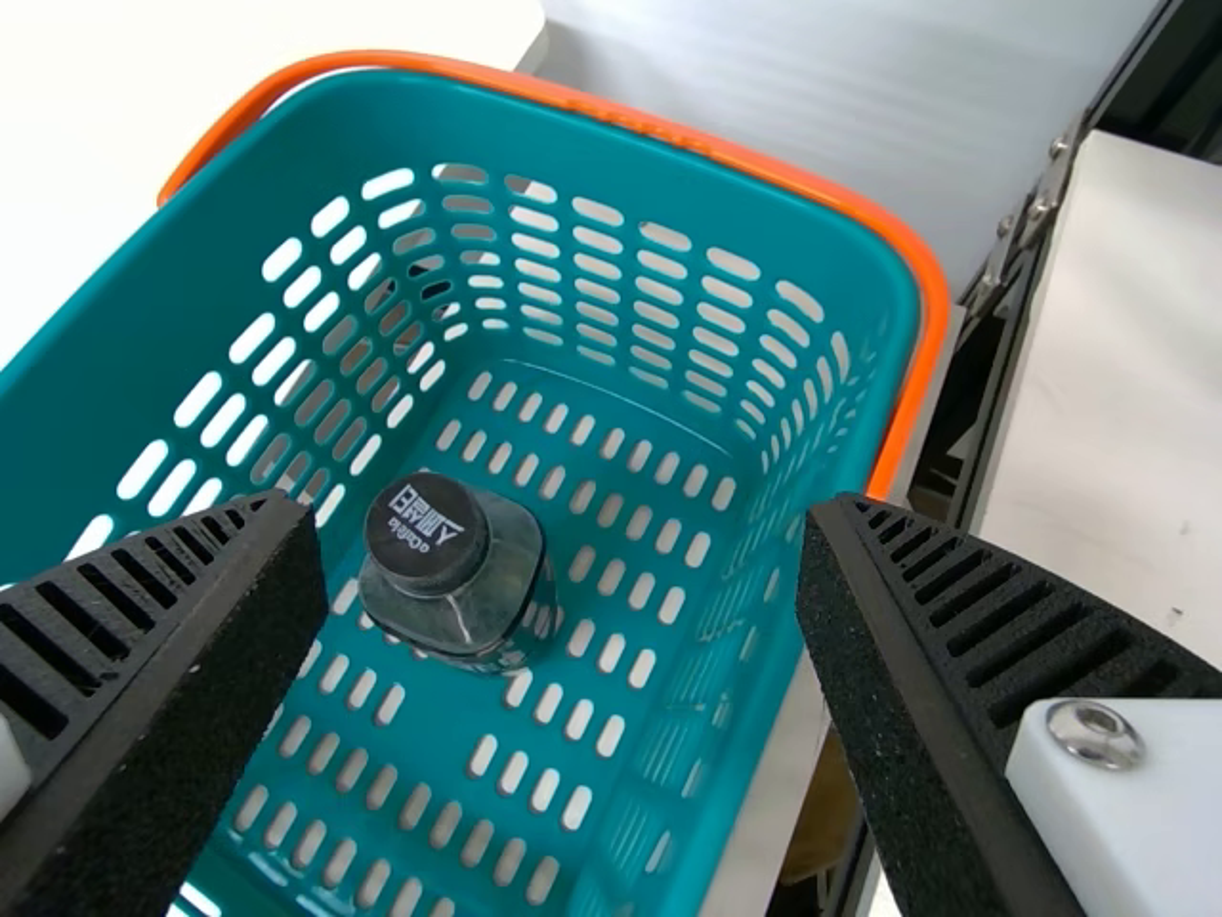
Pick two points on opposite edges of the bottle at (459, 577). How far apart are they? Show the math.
Physical size ≈ 6.7 cm
Opposite edges: (432, 657), (490, 491)
Size in the image = √((490 - 432)² + (657 - 491)²) = 176 px
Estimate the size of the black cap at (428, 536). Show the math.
Physical size ≈ 4.2 cm
Opposite edges: (395, 481), (458, 586)
Size in the image = √((458 - 395)² + (586 - 481)²) = 122 px
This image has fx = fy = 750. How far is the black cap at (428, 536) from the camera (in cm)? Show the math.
Distance = focal length × physical size / size in the image = 750 × 4.2 / 122 = 25.8 cm
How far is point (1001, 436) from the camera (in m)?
0.29
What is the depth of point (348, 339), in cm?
36.4
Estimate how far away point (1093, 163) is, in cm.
34.2
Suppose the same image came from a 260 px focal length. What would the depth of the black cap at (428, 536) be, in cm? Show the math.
Distance = focal length × physical size / size in the image = 260 × 4.2 / 122 = 9.0 cm
